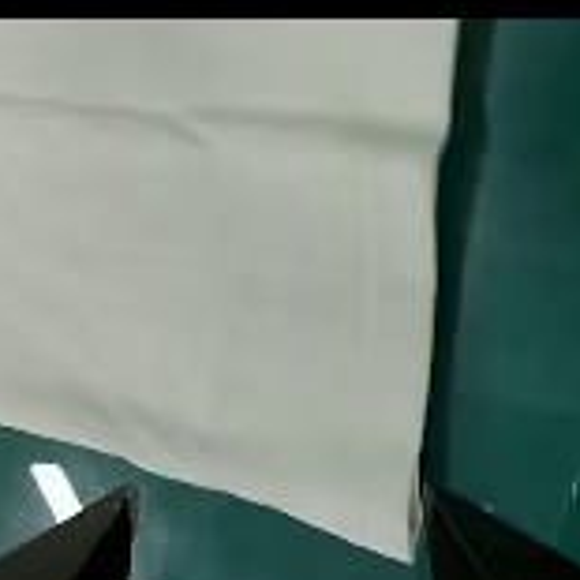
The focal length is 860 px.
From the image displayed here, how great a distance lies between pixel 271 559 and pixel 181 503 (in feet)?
0.126

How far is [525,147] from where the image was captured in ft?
0.672

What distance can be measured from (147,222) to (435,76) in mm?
94

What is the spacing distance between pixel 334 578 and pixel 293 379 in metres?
0.081

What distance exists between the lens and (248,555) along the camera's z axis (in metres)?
0.304

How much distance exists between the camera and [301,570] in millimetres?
296

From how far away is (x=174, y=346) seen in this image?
0.894 ft

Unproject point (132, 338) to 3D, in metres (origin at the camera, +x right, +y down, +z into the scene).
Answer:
(-0.051, 0.016, 0.278)

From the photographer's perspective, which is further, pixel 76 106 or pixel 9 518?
pixel 9 518

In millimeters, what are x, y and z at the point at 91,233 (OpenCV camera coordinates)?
(-61, -17, 265)

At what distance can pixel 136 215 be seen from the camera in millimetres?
255

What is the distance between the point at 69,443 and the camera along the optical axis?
317mm

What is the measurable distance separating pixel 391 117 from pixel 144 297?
99 mm

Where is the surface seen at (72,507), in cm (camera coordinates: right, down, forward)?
(-8.7, 8.7, 33.5)

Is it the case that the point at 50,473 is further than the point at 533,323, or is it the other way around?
the point at 50,473

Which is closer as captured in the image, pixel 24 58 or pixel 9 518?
pixel 24 58

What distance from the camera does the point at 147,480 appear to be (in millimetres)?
307

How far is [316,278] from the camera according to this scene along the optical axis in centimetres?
24.1

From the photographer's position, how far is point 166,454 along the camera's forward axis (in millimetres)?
297

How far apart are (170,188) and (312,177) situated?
4.4 cm

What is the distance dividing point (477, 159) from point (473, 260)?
0.026m
